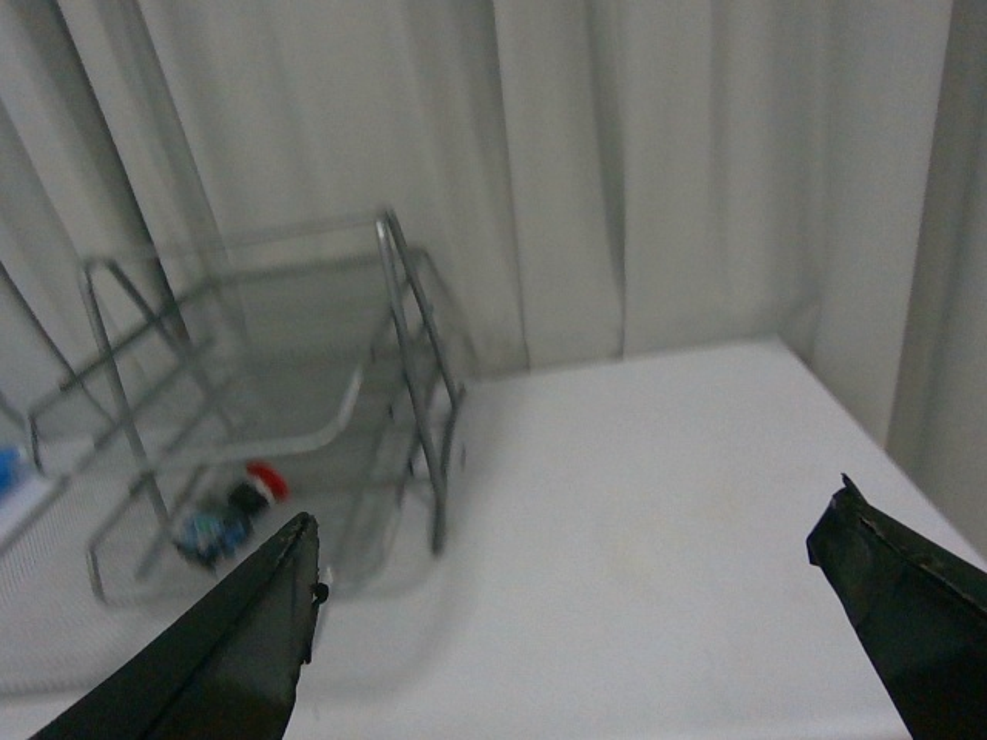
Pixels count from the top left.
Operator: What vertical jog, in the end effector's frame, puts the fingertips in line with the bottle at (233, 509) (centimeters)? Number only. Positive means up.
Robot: -22.8
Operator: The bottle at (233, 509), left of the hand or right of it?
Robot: left
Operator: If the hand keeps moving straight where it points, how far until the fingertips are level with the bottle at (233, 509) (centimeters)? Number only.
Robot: 25.1
